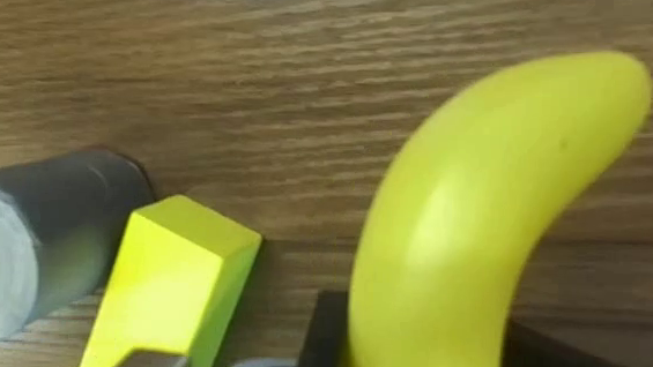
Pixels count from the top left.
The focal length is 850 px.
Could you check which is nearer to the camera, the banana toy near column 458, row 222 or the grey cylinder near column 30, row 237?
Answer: the banana toy
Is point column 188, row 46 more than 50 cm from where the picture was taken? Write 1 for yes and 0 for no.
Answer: 0
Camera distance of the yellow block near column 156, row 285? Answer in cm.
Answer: 23.1 cm
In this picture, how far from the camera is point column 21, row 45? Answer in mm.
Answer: 275 mm
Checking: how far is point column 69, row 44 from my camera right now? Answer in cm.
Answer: 26.9 cm
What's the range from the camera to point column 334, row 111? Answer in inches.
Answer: 9.6 in
